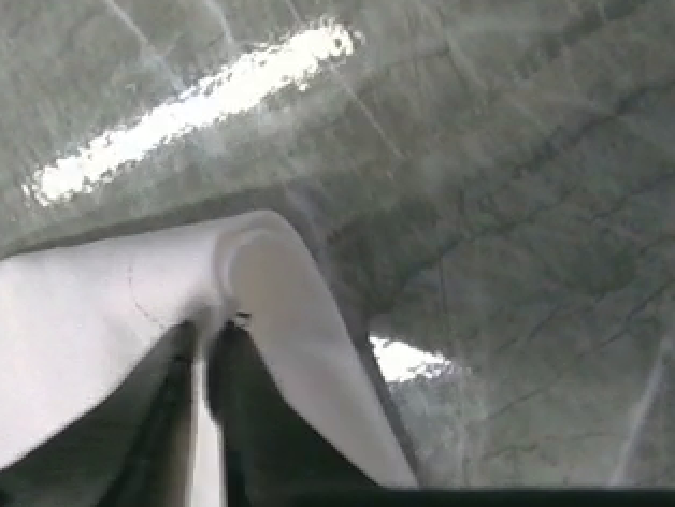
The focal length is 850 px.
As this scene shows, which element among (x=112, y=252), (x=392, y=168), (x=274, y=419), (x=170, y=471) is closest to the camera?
(x=274, y=419)

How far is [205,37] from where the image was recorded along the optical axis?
146 mm

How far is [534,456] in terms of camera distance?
0.156 metres

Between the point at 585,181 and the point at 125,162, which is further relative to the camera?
the point at 125,162

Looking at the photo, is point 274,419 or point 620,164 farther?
point 620,164

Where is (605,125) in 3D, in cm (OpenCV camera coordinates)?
(4.0, -1.9, 13.2)

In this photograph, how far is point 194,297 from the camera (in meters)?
0.158

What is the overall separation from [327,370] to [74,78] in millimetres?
73

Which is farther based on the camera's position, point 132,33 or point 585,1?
point 132,33

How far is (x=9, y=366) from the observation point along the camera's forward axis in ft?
0.616

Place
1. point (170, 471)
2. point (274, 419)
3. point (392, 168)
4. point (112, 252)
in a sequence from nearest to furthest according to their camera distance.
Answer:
point (274, 419) → point (170, 471) → point (392, 168) → point (112, 252)

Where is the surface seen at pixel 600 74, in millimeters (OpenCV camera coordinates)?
(38, -26, 129)

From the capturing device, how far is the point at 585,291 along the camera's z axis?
0.142 m

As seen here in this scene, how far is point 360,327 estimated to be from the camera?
157 mm

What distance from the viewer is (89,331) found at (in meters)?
0.175

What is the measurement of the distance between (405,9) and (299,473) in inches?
3.14

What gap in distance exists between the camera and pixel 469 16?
132 mm

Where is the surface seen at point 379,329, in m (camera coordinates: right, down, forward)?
(0.007, 0.014, 0.156)

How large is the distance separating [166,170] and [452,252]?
0.180 ft

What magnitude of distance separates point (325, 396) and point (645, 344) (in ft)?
0.183

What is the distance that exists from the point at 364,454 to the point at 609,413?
0.145ft

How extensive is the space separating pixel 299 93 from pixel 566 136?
0.044 meters

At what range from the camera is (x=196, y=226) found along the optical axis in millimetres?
158
